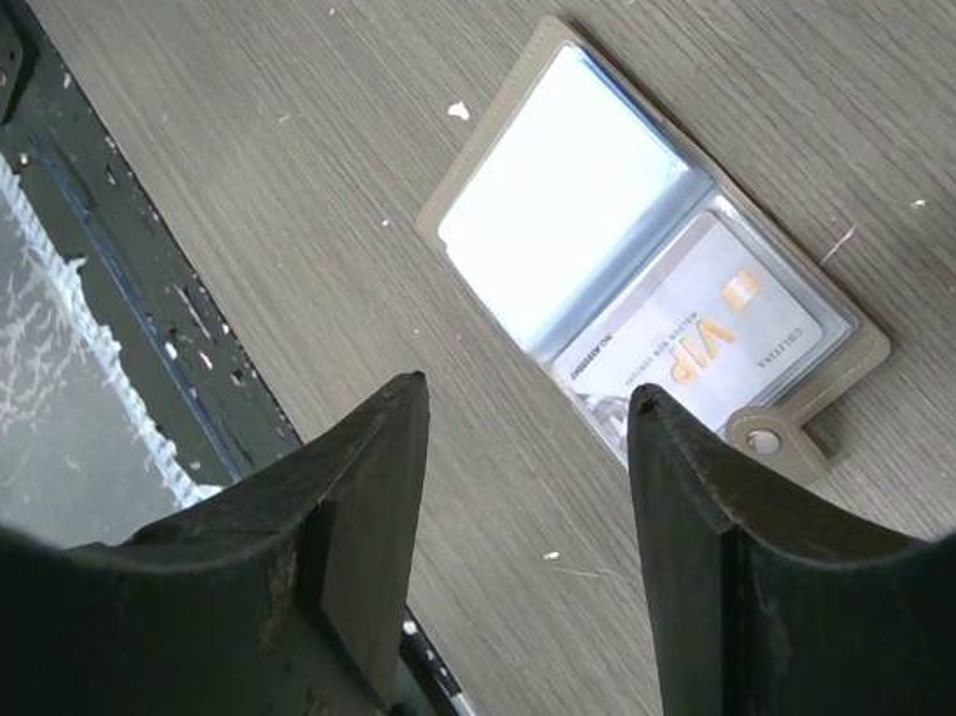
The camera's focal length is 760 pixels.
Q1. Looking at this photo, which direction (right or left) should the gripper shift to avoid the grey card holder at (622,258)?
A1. Left.

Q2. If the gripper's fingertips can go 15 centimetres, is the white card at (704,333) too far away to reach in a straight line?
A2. No.

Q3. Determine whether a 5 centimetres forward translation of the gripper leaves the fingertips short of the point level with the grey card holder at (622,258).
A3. Yes.

